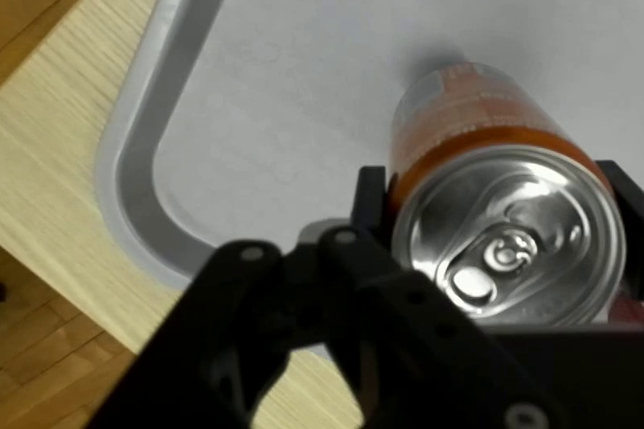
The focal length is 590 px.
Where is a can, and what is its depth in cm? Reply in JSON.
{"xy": [507, 230], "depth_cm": 14.0}
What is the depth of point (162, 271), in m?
0.276
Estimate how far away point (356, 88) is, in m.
0.257
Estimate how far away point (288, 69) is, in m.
0.255
